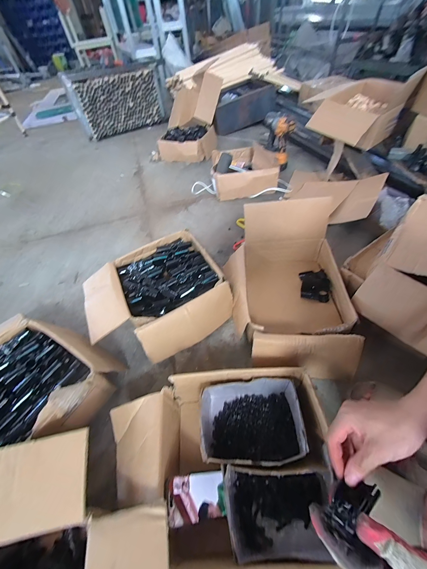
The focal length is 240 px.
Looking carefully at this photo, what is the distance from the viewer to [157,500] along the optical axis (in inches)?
15.15

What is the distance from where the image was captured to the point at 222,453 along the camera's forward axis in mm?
507

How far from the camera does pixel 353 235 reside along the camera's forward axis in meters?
1.009

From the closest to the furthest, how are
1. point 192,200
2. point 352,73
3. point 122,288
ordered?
point 122,288 → point 192,200 → point 352,73

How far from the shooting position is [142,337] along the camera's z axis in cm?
63.8

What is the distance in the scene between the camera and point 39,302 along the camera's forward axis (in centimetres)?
93.2

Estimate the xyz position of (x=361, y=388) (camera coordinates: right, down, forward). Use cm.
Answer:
(36.2, 25.5, 57.6)

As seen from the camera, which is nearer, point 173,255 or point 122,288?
point 122,288

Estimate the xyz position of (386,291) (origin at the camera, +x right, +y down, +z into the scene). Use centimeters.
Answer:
(42.4, 1.6, 57.6)

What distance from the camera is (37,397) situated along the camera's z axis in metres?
0.569

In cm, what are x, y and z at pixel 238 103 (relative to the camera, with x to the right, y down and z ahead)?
(19.6, -141.6, 183.5)

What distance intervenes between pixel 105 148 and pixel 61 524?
2.379 m

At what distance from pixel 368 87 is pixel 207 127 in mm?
1014

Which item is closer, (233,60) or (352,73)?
(352,73)

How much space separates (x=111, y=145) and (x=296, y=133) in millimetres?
1540

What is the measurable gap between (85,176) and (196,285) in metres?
1.587

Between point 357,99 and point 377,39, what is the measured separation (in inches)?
40.77

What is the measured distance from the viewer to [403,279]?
0.560 meters

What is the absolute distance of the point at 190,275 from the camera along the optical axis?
0.787 meters

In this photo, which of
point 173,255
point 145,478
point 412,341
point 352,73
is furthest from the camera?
point 352,73

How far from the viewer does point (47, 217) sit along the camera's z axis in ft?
4.451

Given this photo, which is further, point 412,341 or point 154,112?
point 154,112

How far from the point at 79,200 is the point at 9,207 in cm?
41.4
